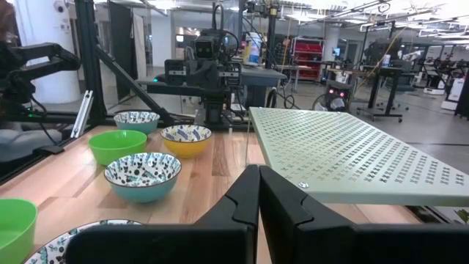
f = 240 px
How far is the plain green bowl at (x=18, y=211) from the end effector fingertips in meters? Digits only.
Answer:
0.361
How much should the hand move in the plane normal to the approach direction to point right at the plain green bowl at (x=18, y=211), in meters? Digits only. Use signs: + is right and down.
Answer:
-0.292, 0.146
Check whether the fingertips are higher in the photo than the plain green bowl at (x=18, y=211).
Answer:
yes
